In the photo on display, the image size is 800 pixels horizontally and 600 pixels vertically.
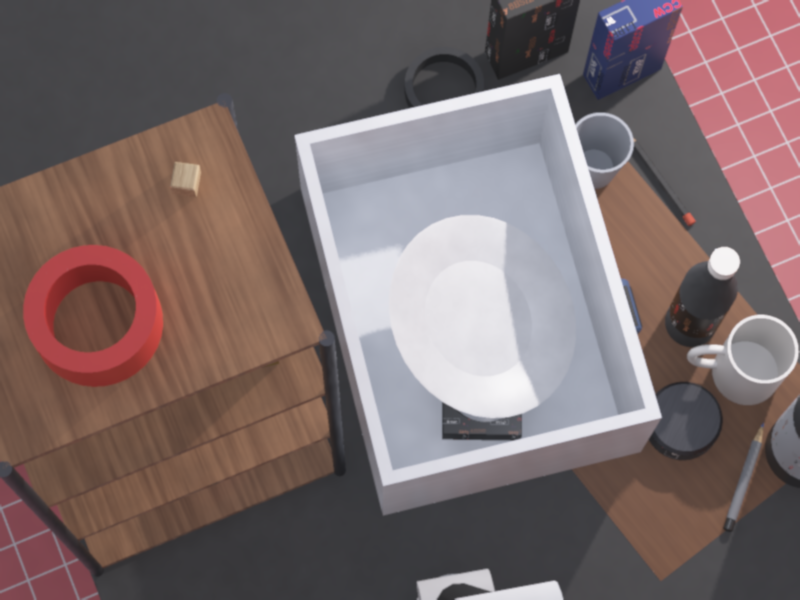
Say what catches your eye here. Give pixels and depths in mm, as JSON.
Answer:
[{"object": "block", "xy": [185, 179], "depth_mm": 1656}]

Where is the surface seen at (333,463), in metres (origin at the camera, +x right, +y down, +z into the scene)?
(-0.073, 0.179, 2.115)

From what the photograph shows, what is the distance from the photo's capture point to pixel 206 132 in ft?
5.545

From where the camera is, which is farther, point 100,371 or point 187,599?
point 187,599

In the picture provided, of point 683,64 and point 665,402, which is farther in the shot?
point 683,64

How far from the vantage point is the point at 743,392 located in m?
2.149

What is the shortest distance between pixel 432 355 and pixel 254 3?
535 millimetres

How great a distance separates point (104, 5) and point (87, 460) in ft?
2.437

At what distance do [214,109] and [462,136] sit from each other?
55.2cm

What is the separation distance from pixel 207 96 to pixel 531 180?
399 mm

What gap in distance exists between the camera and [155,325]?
62.93 inches

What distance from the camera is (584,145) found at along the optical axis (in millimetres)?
2262

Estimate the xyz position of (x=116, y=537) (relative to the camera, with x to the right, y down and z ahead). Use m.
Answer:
(-0.314, 0.263, 2.136)

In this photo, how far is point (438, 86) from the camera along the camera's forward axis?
90.73 inches

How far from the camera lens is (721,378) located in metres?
2.168

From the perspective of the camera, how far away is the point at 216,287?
1.650 m

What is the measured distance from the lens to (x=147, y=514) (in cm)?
214.4

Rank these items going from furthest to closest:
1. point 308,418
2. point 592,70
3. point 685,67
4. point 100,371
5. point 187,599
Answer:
point 685,67, point 592,70, point 187,599, point 308,418, point 100,371
